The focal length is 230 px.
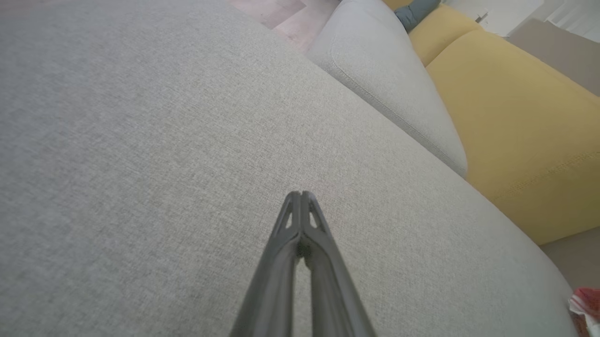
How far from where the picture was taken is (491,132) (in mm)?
723

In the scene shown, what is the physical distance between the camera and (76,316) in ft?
0.31

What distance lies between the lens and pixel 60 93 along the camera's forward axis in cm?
13.4

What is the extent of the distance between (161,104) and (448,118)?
880 mm

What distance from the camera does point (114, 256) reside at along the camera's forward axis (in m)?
0.11

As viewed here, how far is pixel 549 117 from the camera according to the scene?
0.59 meters

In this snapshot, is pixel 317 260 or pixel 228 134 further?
pixel 228 134

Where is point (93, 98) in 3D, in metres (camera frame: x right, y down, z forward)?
(-0.134, -0.052, 0.142)

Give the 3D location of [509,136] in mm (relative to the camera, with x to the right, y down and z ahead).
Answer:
(625, -125, 662)

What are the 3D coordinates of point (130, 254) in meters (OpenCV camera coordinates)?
(-0.086, 0.038, 0.113)

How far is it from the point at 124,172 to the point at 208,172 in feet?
0.15

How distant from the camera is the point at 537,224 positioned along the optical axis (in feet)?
2.06

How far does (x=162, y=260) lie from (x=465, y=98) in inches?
45.76

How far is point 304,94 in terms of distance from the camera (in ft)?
0.90

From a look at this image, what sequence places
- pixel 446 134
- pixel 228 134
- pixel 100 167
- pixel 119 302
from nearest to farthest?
1. pixel 119 302
2. pixel 100 167
3. pixel 228 134
4. pixel 446 134

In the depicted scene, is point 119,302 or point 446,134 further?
point 446,134

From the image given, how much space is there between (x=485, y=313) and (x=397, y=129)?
0.908 ft

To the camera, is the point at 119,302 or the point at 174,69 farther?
the point at 174,69

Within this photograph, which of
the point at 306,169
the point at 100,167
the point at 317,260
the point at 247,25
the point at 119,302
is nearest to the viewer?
the point at 317,260

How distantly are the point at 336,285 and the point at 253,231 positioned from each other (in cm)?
9.7

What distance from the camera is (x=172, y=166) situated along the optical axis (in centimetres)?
14.4

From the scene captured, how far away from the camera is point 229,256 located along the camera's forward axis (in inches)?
5.32

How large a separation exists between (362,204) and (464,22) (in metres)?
1.74
